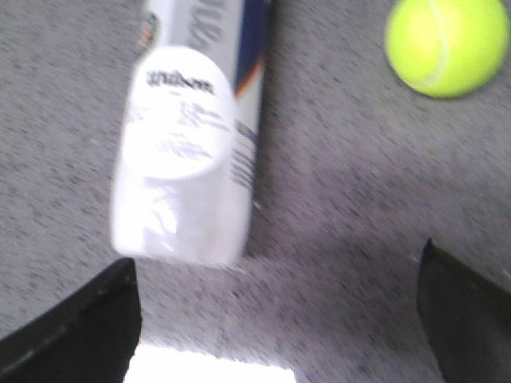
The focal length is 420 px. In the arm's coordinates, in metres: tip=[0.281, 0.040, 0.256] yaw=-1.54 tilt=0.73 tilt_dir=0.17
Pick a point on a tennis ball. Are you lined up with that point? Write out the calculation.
Tennis ball: at (447, 28)
Going straight down, the gripper lands at: (309, 304)
Offset right in the image ≈ 0.086 m
Offset up in the image ≈ 0.136 m
Image right, in the arm's axes = (cos(yaw), sin(yaw)) = (cos(-1.54), sin(-1.54)) = (0.031, -1.000)
Image up, in the arm's axes = (-sin(yaw), cos(yaw)) = (1.000, 0.031)
Move = offset right × image right + offset up × image up = 0.086 × (0.031, -1.000) + 0.136 × (1.000, 0.031) = (0.139, -0.082) m
Goal = tip + move = (0.281, 0.040) + (0.139, -0.082) = (0.420, -0.042) m
Length of the move = √(0.139² + (-0.082)²) = 0.161 m
Lined up (within 0.02 m)? 0.161 ≥ 0.02, so no
